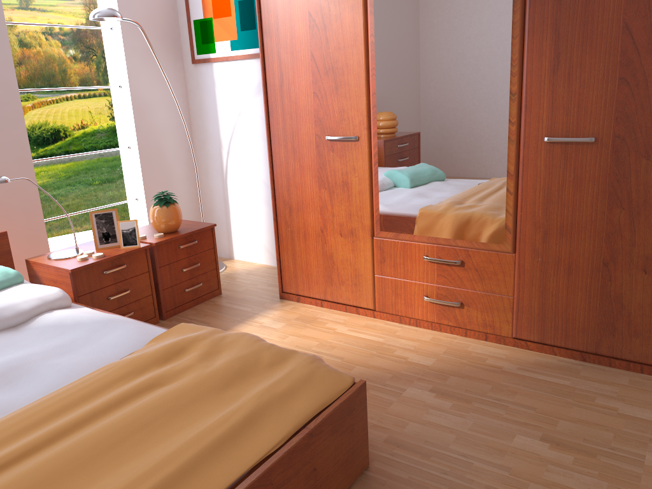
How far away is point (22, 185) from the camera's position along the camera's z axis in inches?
118

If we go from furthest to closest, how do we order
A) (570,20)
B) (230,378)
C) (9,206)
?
(9,206)
(570,20)
(230,378)

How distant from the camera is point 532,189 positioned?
89.1 inches

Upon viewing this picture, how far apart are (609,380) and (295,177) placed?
1.69 metres

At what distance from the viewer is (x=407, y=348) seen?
2522mm

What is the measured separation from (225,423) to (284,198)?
1.71 m

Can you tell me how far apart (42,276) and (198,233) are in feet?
2.67

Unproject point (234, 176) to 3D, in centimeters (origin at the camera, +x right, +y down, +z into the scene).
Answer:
(-61, -46, 379)

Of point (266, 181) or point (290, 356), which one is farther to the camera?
point (266, 181)

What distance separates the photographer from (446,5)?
226 centimetres

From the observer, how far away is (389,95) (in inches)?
98.5

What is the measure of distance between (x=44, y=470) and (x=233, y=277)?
7.69ft

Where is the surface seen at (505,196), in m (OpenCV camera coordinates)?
(0.74, -0.20, 2.32)

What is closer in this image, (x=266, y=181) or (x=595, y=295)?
(x=595, y=295)

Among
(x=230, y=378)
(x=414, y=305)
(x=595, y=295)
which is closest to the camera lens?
(x=230, y=378)

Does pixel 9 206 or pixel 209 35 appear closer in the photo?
pixel 9 206

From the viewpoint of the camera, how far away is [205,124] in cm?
382

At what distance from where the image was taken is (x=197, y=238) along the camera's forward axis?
312cm

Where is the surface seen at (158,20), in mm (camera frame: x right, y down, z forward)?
(-1063, -1419, 3579)

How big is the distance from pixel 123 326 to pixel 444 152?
4.88 ft

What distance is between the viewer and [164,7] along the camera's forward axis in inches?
142

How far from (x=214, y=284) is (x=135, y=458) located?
1956mm

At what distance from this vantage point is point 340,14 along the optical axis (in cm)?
254
